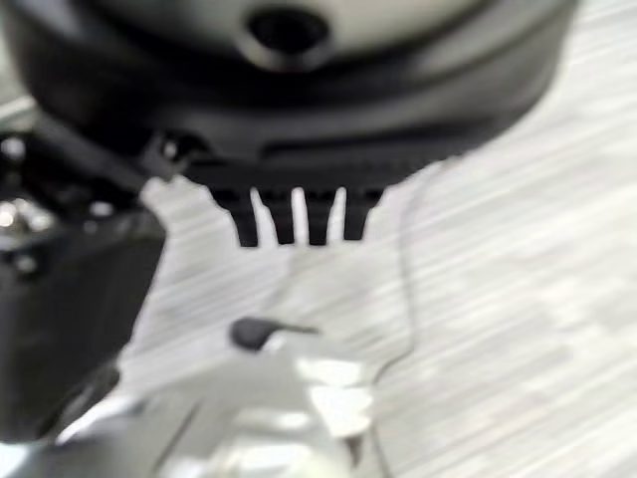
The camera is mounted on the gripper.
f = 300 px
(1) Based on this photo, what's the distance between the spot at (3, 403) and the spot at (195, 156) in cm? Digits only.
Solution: 7.9
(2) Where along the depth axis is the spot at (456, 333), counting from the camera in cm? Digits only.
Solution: 60.8
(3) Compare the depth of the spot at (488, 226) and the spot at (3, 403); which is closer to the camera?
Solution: spot at (3, 403)
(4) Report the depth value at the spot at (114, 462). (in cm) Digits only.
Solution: 15.3
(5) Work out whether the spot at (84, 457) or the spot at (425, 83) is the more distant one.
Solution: spot at (84, 457)
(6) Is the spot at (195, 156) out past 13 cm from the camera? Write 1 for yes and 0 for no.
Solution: 0
